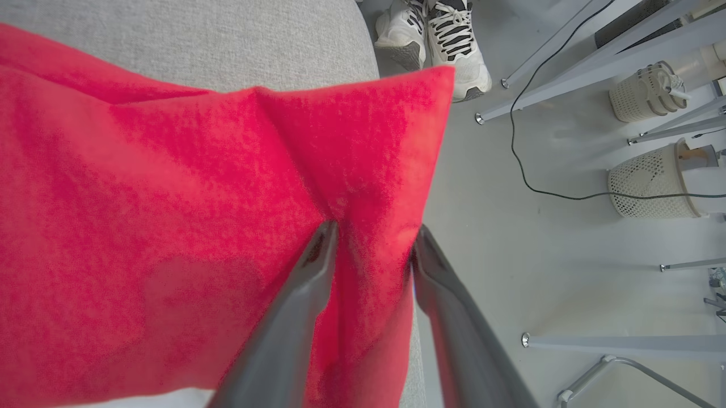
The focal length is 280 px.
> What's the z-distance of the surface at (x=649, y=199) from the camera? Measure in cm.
99.8 cm
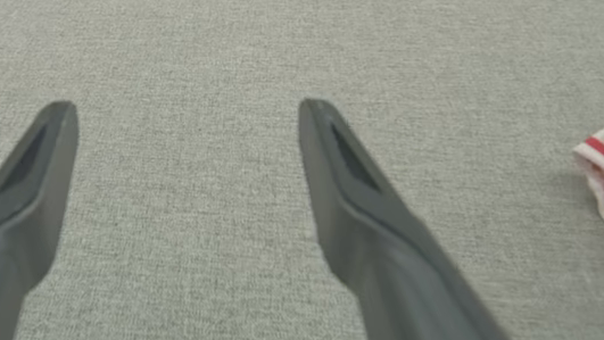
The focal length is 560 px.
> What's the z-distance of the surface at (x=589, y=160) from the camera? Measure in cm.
24.4 cm
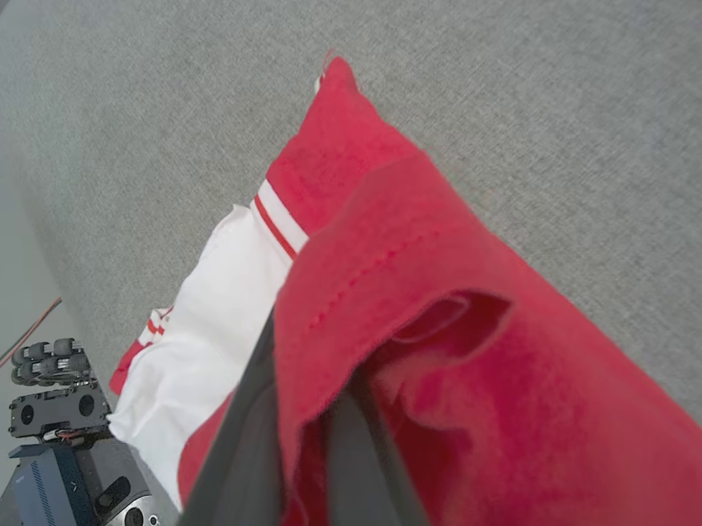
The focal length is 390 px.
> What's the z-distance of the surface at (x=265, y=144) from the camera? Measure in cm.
18.4 cm
